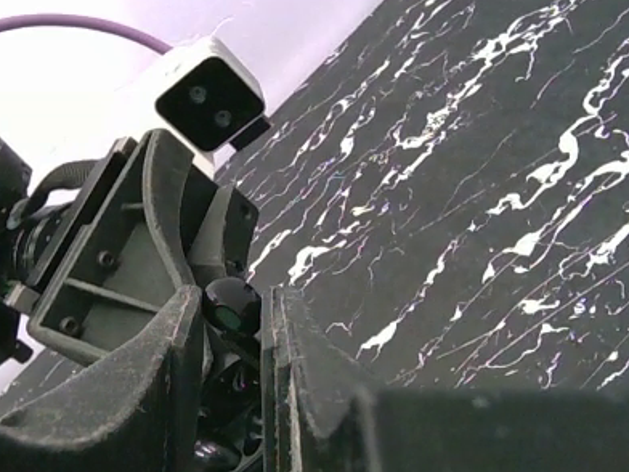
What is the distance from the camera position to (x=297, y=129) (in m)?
0.691

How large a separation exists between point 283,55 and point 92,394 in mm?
732

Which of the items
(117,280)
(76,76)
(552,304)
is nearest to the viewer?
(117,280)

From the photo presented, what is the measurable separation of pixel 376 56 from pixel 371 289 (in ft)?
1.090

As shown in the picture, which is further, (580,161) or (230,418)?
(580,161)

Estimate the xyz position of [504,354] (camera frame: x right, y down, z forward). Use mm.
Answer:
(106, 66, 364)

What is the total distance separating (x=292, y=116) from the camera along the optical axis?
2.363 feet

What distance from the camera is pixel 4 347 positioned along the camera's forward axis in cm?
32.9

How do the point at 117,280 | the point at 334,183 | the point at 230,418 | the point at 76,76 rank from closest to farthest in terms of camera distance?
the point at 230,418
the point at 117,280
the point at 334,183
the point at 76,76

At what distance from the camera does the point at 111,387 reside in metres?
0.083

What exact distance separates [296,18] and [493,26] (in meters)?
0.262

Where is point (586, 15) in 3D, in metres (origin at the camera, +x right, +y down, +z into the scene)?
(0.222, -0.180, 0.526)

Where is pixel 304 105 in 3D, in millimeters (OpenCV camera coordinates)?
(-13, -150, 722)

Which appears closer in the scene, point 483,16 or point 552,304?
point 552,304

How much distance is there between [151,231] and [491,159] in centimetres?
31.4

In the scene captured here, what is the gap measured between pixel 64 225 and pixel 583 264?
284mm

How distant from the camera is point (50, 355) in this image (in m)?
0.688

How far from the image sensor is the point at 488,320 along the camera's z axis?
0.386 m

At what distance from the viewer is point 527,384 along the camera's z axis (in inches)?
13.59

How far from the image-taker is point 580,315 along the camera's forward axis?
1.161 feet

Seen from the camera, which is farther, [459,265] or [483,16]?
[483,16]

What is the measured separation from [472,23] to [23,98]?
0.467 m

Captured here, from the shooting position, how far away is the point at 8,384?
702 millimetres
